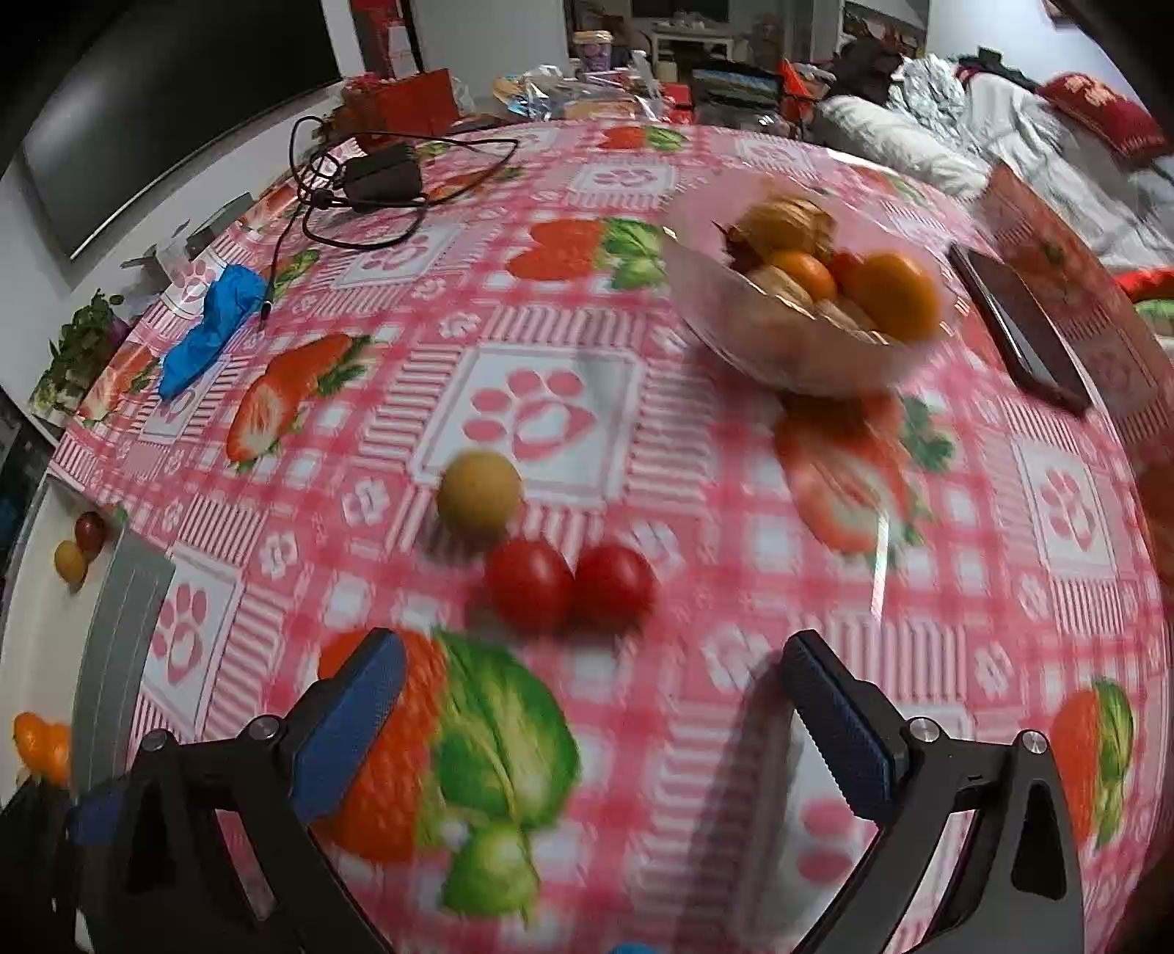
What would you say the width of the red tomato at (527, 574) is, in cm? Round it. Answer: 2 centimeters
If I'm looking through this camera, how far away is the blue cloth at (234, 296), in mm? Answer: 213 millimeters
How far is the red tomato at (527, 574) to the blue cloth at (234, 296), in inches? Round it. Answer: 12 inches
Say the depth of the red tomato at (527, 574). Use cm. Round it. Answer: 11 centimeters
